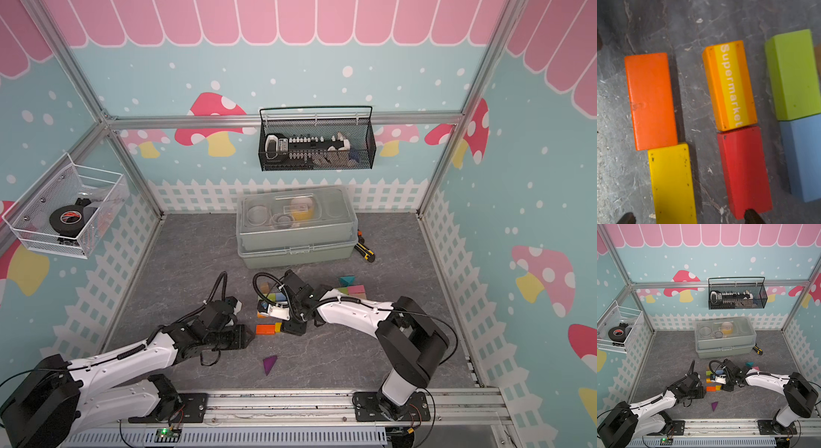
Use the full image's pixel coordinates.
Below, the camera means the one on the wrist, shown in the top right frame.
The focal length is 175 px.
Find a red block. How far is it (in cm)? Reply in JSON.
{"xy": [744, 171], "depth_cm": 12.8}
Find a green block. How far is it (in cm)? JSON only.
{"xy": [793, 74], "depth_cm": 13.1}
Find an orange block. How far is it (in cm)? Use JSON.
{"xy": [650, 101], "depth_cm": 11.9}
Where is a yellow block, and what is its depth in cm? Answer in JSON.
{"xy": [672, 191], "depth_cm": 12.2}
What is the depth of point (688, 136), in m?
0.137
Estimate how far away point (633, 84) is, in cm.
11.7
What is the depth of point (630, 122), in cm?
13.1
